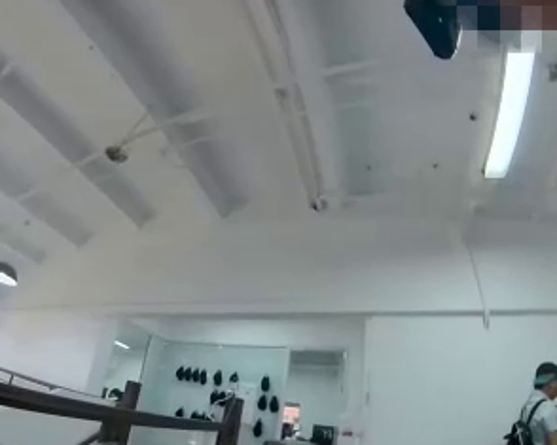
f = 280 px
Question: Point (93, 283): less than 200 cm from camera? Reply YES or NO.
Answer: NO.

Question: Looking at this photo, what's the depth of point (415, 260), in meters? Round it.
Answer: Close to 2.87 m.

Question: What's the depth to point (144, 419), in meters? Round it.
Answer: It's 1.14 m away.

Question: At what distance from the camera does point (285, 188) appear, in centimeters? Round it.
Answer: The camera is 361 cm from point (285, 188).

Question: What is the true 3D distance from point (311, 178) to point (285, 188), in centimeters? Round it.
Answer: Estimated: 56 cm.

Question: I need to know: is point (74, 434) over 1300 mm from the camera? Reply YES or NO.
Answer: YES.

